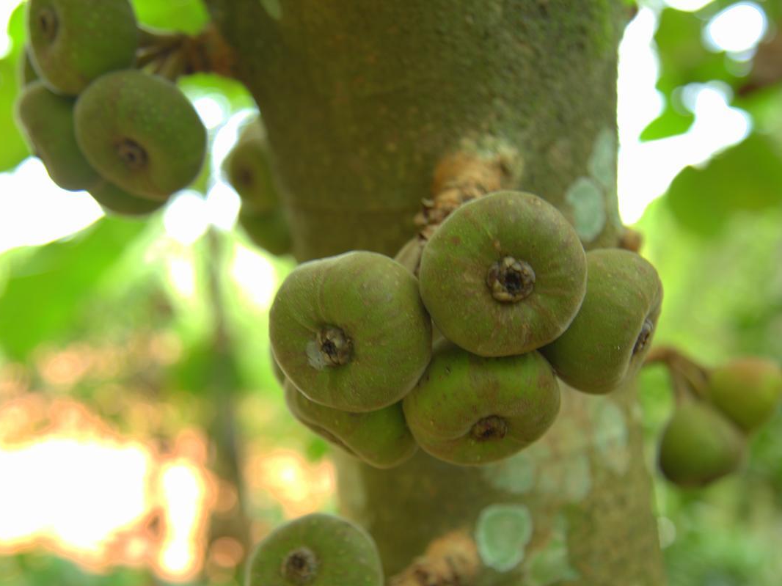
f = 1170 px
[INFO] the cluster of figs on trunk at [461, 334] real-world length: 101 mm.
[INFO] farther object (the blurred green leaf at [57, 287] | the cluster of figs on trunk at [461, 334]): The blurred green leaf.
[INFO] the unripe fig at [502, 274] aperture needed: 42 mm.
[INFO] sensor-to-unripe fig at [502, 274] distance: 298 mm.
